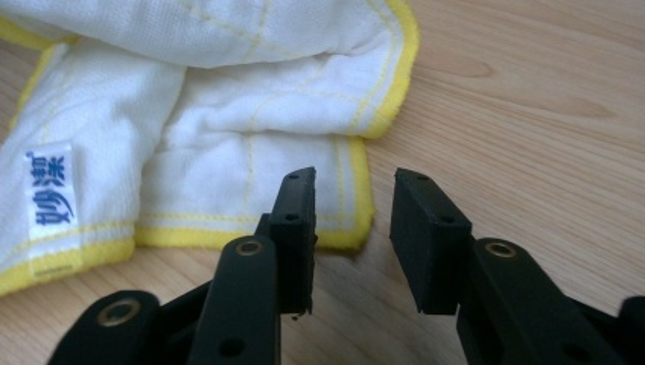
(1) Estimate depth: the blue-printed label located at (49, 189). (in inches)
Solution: 3.7 in
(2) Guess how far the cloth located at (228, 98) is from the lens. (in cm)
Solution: 12.3 cm
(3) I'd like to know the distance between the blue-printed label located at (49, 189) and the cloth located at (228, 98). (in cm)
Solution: 6.2 cm
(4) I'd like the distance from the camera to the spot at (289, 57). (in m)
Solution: 0.127 m
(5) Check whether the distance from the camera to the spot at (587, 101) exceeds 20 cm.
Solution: no
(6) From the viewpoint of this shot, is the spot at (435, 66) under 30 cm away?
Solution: yes
